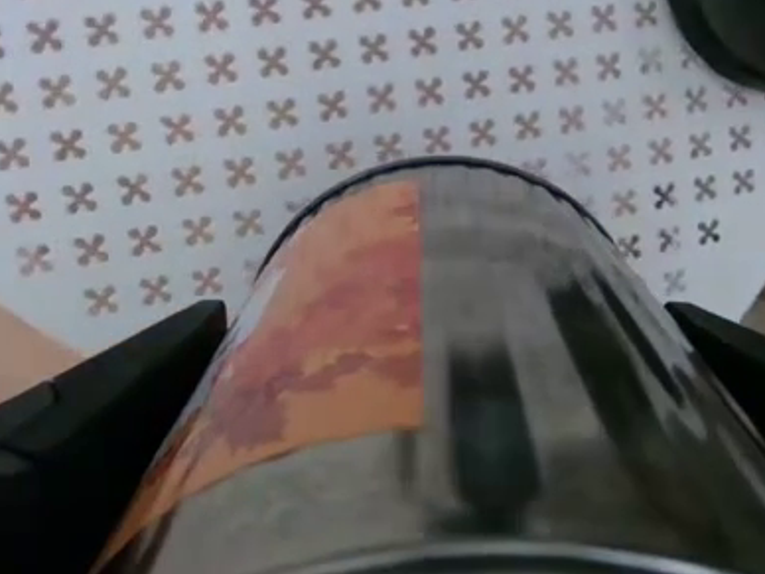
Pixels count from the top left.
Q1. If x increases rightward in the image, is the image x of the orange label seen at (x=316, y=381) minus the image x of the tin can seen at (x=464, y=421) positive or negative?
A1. negative

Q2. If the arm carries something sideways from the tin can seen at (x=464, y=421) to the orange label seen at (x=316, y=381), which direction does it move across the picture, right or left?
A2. left

